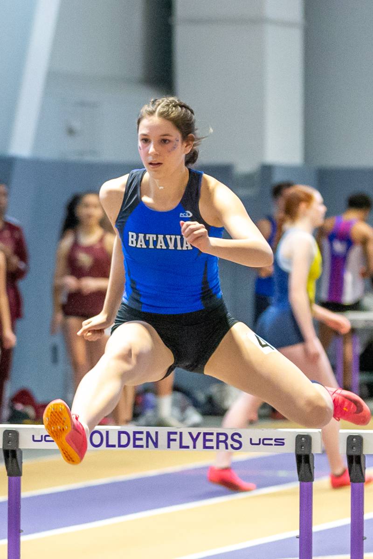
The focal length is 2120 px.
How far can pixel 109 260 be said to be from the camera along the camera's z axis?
17.2m

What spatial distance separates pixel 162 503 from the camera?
41.4 ft

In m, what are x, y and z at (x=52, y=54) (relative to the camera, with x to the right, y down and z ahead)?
(-1.41, -2.38, 22.36)

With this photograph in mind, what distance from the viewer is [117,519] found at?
11.8 metres

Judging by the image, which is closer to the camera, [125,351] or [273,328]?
[125,351]

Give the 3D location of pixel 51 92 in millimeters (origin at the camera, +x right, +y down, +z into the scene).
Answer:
(-1377, -1917, 21703)

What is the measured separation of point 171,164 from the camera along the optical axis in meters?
8.12

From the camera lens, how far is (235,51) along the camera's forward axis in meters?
23.5

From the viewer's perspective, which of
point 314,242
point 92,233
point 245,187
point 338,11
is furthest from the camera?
point 338,11

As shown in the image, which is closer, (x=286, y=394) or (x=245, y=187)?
(x=286, y=394)

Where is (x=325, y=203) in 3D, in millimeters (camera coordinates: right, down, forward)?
(1652, -908, 25250)

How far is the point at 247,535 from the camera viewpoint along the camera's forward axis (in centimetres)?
1105

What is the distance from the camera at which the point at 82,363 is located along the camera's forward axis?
16.9 m

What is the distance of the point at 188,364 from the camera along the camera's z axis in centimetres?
846

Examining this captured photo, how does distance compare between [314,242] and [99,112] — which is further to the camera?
[99,112]

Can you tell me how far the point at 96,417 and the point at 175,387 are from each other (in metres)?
12.5

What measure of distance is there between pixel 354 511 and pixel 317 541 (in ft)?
9.70

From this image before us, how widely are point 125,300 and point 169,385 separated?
344 inches

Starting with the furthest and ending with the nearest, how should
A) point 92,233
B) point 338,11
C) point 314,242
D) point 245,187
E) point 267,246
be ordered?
point 338,11
point 245,187
point 92,233
point 314,242
point 267,246

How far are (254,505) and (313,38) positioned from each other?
15.3 m

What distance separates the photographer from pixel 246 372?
8148 mm

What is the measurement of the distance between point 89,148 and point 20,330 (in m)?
3.73

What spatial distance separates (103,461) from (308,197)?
9.73 feet
